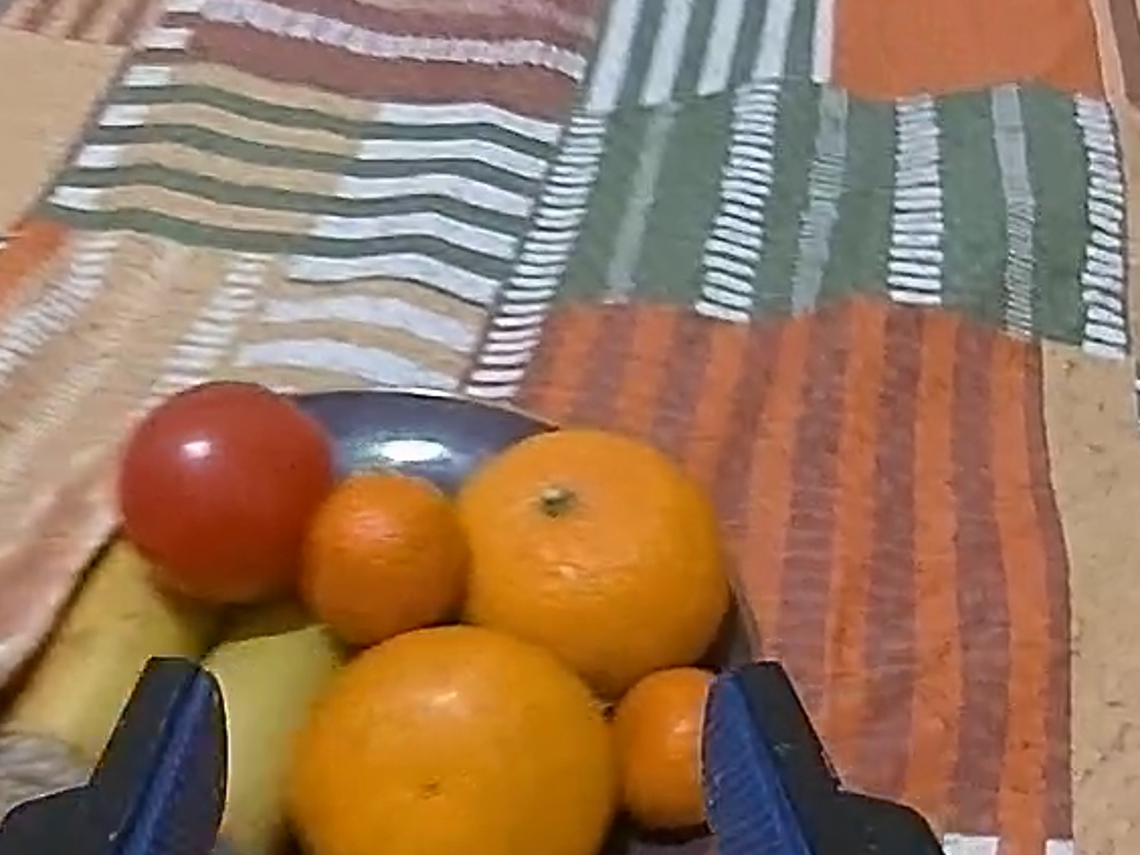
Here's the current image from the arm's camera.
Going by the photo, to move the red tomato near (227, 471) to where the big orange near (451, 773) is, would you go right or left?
Right.
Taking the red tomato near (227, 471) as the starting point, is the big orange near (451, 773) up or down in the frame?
Down.
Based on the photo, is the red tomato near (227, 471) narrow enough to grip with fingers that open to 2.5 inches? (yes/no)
Yes.
